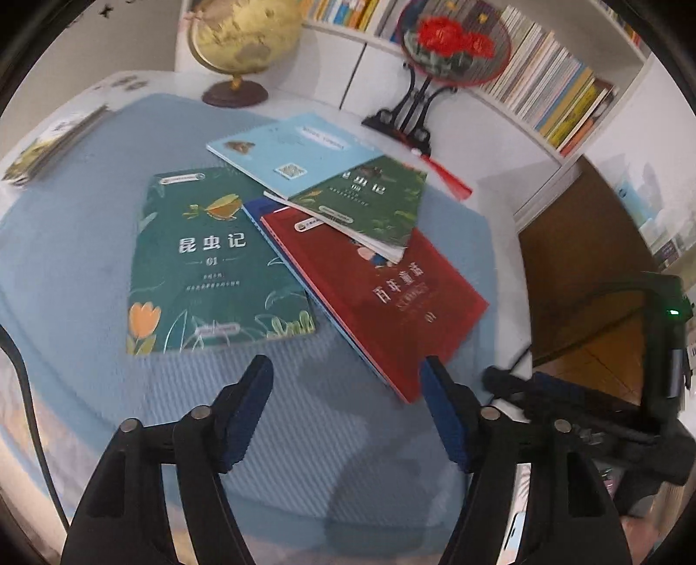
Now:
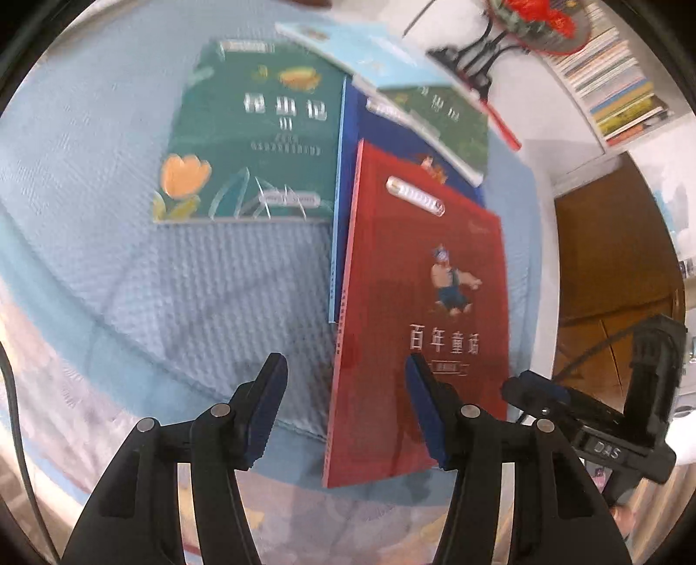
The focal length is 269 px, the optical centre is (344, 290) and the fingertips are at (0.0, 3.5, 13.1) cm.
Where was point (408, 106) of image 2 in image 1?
[317, 203]
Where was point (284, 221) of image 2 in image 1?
[213, 349]
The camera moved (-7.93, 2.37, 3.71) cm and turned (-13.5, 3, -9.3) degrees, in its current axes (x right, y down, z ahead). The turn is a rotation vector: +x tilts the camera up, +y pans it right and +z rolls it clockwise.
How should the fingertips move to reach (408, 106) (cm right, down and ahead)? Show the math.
Same point in image 1: (317, 203)
Lens distortion: too large to triangulate
Estimated depth: about 21.1 cm
Right of the camera: about 6.2 cm
Down from the camera: about -18.0 cm
Offset = (right, down, depth) - fingertips = (6.2, -18.0, 21.1) - (0.0, 3.5, 13.1) = (6.2, -21.5, 8.0) cm
Is that point where the fingertips would close? no
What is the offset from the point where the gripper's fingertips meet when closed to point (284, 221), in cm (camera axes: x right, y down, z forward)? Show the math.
Same point in image 1: (213, 349)
Lens distortion: too large to triangulate
Estimated depth: about 15.0 cm
Right of the camera: about -3.5 cm
Down from the camera: about -4.1 cm
Offset = (right, down, depth) - fingertips = (-3.5, -4.1, 15.0) - (0.0, 3.5, 13.1) = (-3.5, -7.6, 1.9) cm
Is that point where the fingertips would close? no
